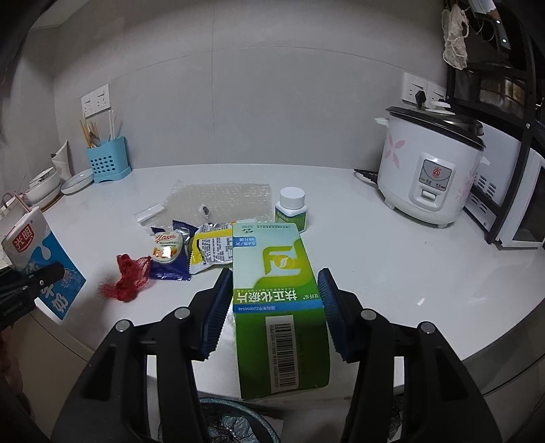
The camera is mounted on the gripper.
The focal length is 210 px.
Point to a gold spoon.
There isn't a gold spoon in this view.
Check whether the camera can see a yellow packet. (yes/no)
Yes
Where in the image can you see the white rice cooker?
432,166
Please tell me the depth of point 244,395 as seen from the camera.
Maybe 2.8 inches.
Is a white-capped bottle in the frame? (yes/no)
Yes
